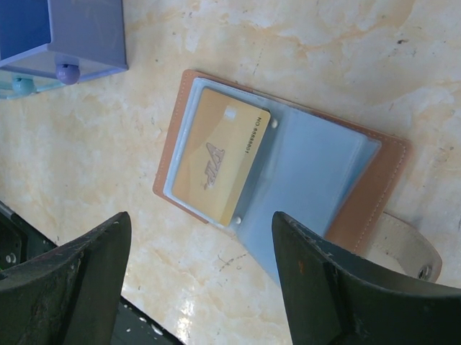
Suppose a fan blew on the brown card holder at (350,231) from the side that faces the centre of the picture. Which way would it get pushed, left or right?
right
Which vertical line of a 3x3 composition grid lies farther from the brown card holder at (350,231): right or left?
left
